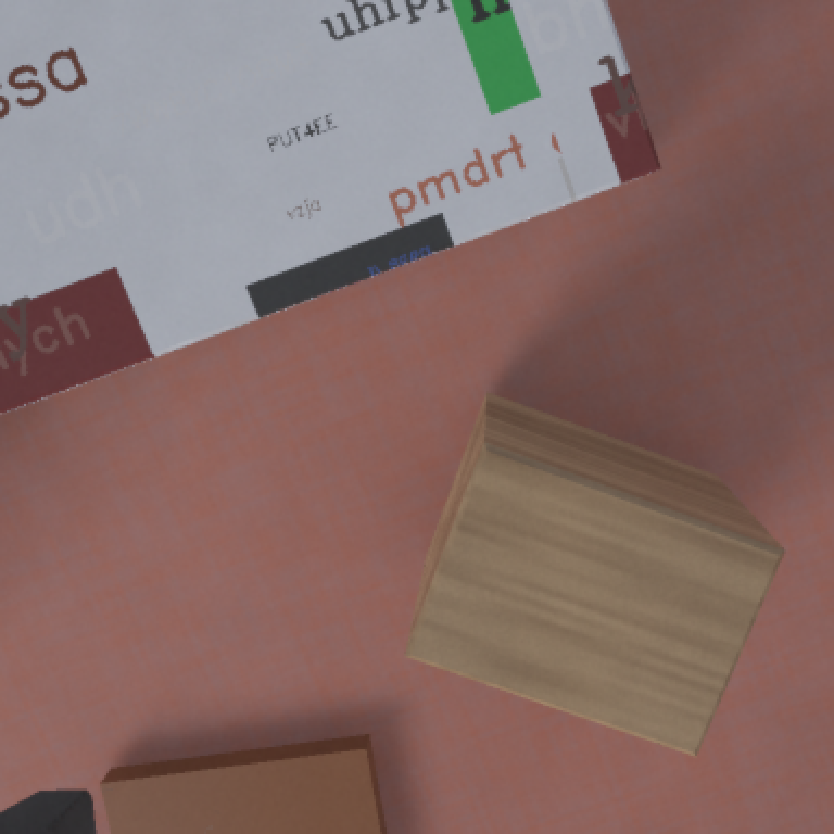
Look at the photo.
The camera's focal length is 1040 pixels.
Is the gripper more to the left than the box near (235, 163) is?
no
The spot at (652, 548) sits on which side of the fingers, left or right?
right
Vertically, in the gripper's view, how far is the box near (235, 163) from the jaws' center line? Measure in mm. Digits only. Positive means up.
66
I'd like the distance from the camera to the box near (235, 163). Measure in mm. Digits only.
190
